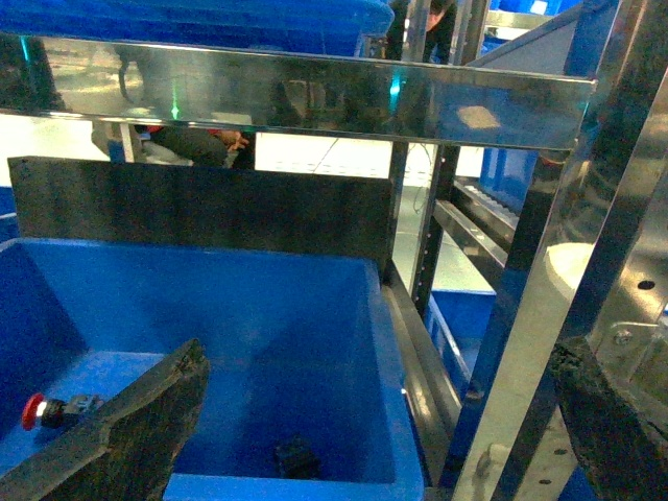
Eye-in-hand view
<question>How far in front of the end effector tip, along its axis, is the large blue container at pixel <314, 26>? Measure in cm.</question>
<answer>19.3 centimetres ahead.</answer>
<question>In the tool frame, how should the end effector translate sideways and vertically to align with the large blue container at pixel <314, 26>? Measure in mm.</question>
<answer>To line the gripper up with the large blue container at pixel <314, 26> in its own frame, it should move 28 millimetres left and 65 millimetres up.</answer>
